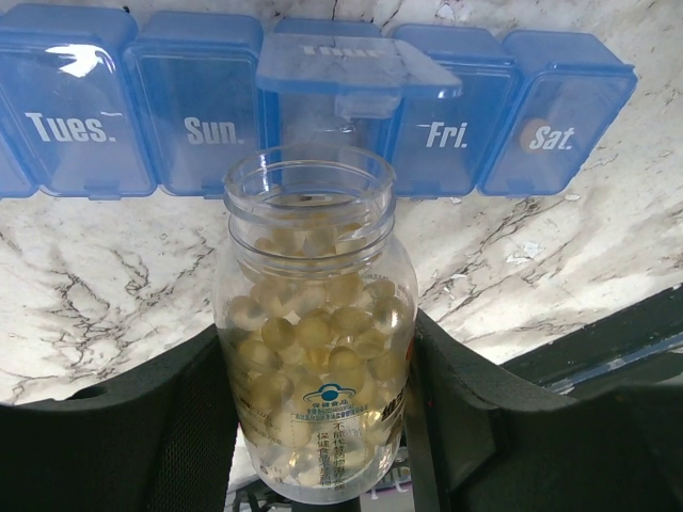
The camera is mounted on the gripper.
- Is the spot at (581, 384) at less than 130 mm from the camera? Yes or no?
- No.
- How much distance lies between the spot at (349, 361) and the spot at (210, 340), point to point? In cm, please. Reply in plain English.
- Straight-line distance, the spot at (349, 361) to the spot at (210, 340): 3.6 cm.
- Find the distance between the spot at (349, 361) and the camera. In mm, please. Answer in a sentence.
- The spot at (349, 361) appears at a camera distance of 95 mm.
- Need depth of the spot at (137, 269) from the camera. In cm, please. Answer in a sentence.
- Relative to the camera, the spot at (137, 269) sits at a depth of 16.0 cm.
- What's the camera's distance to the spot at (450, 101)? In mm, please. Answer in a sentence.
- Along the camera's viewing axis, the spot at (450, 101) is 95 mm out.
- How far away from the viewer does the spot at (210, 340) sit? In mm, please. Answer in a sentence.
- In this image, the depth of the spot at (210, 340) is roughly 105 mm.
